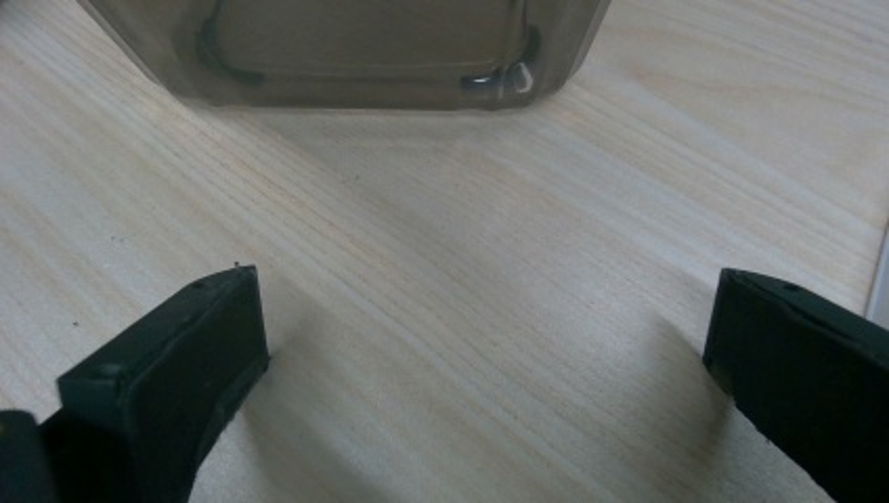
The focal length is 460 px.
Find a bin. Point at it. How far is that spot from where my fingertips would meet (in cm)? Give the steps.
Where the fingertips would meet: at (479, 277), depth ≈ 11.2 cm
Bin: at (357, 53), depth ≈ 14.1 cm
Forward = object depth - fingertip depth = 14.1 - 11.2 = 2.9 cm
Right of the fingertips ≈ -3.6 cm
Down from the fingertips ≈ -6.8 cm
Straight-line distance = √(forward² + right² + down²) = √(2.9² + (-3.6)² + (-6.8)²) = 8.2 cm
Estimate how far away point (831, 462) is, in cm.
6.2
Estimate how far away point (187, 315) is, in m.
0.07
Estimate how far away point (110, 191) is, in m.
0.12
